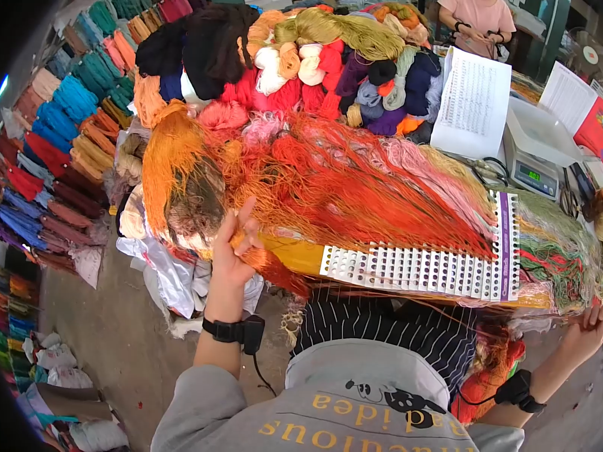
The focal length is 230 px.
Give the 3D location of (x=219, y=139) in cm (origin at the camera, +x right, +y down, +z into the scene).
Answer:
(-21.7, -22.3, 55.1)

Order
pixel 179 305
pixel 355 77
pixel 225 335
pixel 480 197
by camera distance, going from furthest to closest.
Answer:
pixel 179 305 → pixel 355 77 → pixel 480 197 → pixel 225 335

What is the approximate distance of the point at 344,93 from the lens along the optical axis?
1.504 feet

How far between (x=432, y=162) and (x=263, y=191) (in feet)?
1.378

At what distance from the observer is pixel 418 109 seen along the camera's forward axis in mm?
447

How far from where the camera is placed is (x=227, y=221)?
0.379 m

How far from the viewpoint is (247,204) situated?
410 mm

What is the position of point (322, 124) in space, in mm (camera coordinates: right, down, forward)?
(45, -241, 513)

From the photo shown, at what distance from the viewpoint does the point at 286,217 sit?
0.534m

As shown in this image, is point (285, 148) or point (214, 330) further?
point (285, 148)

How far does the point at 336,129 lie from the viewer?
0.519 metres

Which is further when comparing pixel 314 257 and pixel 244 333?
pixel 314 257

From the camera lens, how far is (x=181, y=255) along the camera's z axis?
2.079ft

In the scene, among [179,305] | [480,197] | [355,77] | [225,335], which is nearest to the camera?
[225,335]

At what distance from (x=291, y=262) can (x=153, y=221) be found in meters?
0.397

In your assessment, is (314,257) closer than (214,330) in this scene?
No

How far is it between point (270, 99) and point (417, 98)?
354 mm

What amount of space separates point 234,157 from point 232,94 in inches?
6.87

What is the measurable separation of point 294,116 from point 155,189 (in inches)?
15.45

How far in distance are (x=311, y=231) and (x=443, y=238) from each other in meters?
0.282

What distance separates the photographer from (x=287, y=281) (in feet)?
1.754

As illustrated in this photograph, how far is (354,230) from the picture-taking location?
0.463 metres

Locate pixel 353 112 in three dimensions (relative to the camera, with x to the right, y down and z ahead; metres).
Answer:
(0.118, -0.270, 0.494)
